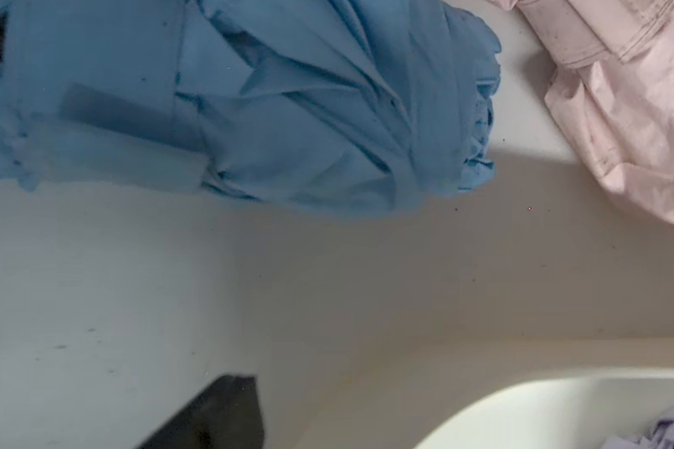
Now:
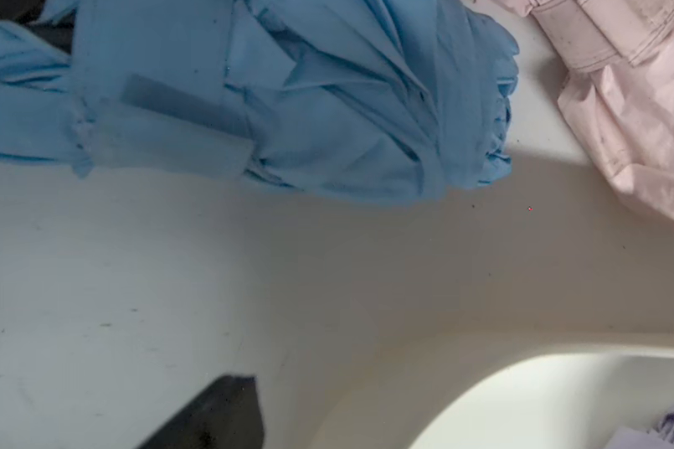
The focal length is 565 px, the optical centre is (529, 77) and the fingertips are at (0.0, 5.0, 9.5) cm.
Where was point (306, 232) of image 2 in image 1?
[276, 244]
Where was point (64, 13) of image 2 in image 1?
out of view
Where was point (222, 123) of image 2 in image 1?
[171, 136]
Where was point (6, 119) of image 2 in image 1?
out of view
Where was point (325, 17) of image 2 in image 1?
[282, 19]
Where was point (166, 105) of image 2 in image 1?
[108, 118]
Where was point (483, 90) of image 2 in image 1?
[461, 92]
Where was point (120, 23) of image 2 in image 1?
[56, 27]
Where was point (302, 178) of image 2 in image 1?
[265, 192]
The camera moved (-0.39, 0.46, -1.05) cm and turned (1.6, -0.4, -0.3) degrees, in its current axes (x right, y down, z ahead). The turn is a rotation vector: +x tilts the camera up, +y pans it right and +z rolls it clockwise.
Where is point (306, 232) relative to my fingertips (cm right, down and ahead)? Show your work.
Match in image 1: (276, 244)
Lens distortion: small
Corrected for the turn = (276, 244) rotated by (-1.6, 0.4, 0.3) degrees = (278, 259)
Parallax in x = 278 − 306 = -28 px
Pixels from centre = 278 − 529 = -251 px
Depth = (focal length × move right − pixels from centre × move ahead) ÷ parallax = (565 × (-0.39) − (-251) × (-1.05)) ÷ (-28) = (-220.35 − 263.55) ÷ (-28) = -483.9 ÷ (-28) = 17.3 cm
Right of the camera ≈ -6.9 cm
Down from the camera ≈ 4.5 cm
From the fingertips = (right, down, depth) − fingertips = (-6.9, 4.5, 17.3) − (0.0, 5.0, 9.5) = (-6.9, -0.5, 7.8) cm
Between the fingers? no
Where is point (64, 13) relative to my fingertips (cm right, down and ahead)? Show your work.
Match in image 1: out of view, so can't triangulate
Estimated depth ≈ 12.5 cm
Right of the camera = (x − centre x) × depth ÷ focal length = (64 − 529) × 12.5 ÷ 565 = -10.3 cm
Down from the camera = (y − centre y) × depth ÷ focal length = (13 − 77) × 12.5 ÷ 565 = -1.4 cm
From the fingertips = (right, down, depth) − fingertips = (-10.3, -1.4, 12.5) − (0.0, 5.0, 9.5) = (-10.3, -6.4, 3.0) cm
Between the fingers? no
